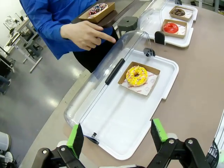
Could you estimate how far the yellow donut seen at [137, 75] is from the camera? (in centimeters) ~56 cm
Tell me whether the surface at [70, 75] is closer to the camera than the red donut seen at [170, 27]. No
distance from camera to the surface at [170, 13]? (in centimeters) ~66 cm
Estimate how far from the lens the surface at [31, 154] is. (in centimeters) ~157 cm
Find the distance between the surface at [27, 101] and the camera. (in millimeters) ~2208 mm
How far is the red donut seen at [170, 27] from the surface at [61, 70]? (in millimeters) ~2105 mm
